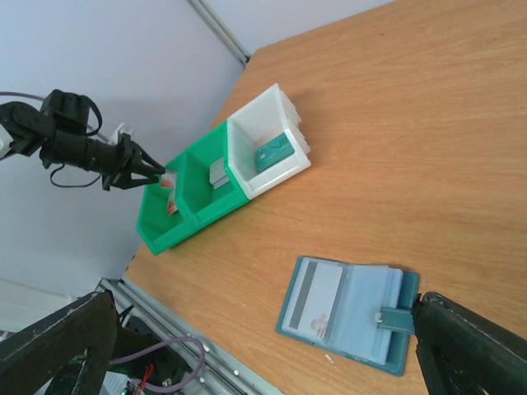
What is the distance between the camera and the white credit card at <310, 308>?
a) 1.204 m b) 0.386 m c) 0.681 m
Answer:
b
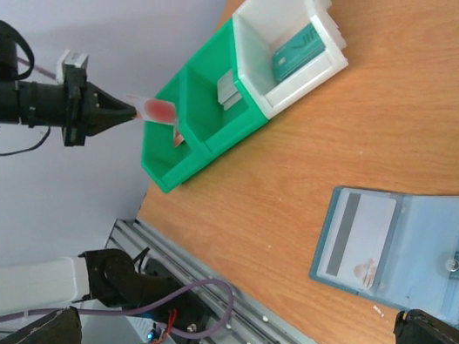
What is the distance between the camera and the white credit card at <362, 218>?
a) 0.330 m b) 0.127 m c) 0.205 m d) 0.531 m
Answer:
a
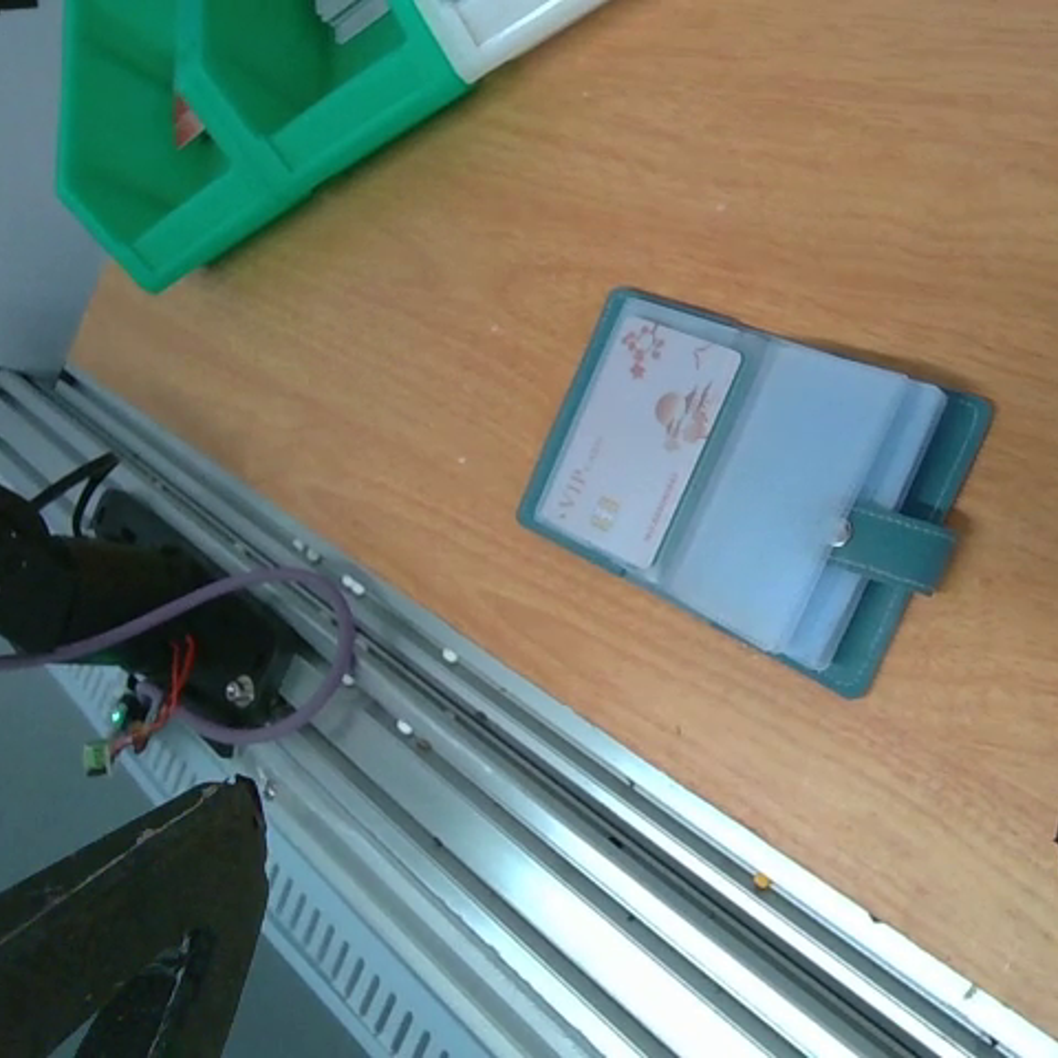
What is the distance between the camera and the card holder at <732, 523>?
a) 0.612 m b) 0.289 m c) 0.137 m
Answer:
b
